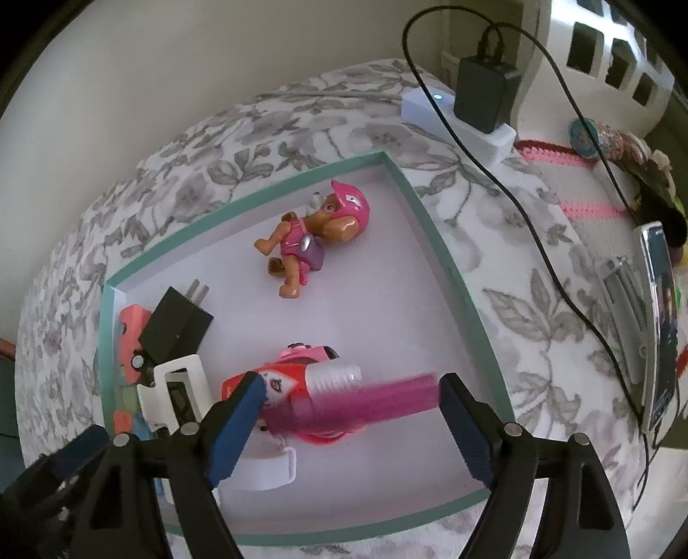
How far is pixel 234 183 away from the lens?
0.229m

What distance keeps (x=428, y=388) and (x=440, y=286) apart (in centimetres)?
7.5

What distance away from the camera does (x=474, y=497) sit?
0.358ft

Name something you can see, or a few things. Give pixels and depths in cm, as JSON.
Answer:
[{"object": "blurred translucent pink lighter", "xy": [366, 402], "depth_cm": 11.3}]

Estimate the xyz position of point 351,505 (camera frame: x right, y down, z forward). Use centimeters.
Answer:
(0.2, 12.3, 12.7)

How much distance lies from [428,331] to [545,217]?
151 millimetres

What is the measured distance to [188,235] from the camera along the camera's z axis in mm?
186

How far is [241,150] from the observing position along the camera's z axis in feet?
0.815

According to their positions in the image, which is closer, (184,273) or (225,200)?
(184,273)

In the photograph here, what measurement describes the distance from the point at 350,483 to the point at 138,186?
452 mm

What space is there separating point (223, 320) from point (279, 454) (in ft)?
0.345

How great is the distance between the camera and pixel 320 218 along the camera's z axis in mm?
155

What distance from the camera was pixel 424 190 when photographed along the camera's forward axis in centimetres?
19.2

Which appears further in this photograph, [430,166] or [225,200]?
[225,200]

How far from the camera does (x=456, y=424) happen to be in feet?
0.293

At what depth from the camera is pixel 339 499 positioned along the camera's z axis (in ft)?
0.424

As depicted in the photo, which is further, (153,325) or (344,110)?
(344,110)

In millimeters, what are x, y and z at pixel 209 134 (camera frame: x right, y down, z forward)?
(-196, -239, 280)
